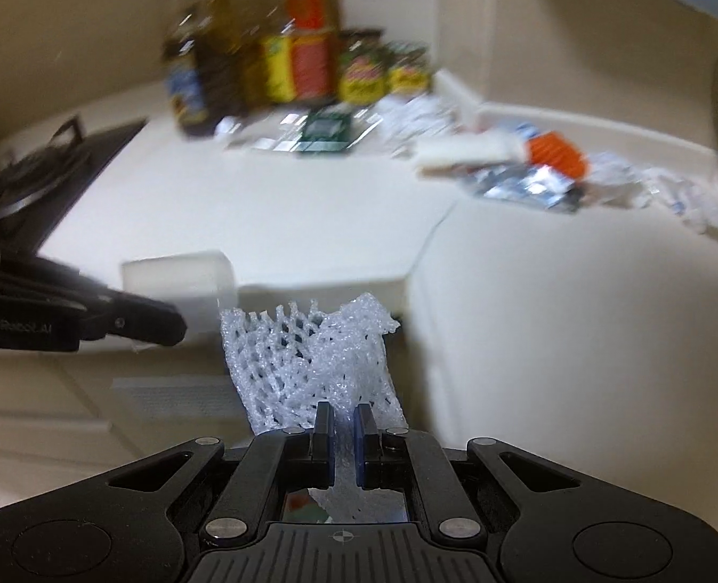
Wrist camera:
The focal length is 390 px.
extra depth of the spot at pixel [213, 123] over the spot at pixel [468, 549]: 434 millimeters.
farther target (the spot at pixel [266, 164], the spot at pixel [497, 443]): The spot at pixel [266, 164].
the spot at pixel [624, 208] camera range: 357 millimeters.
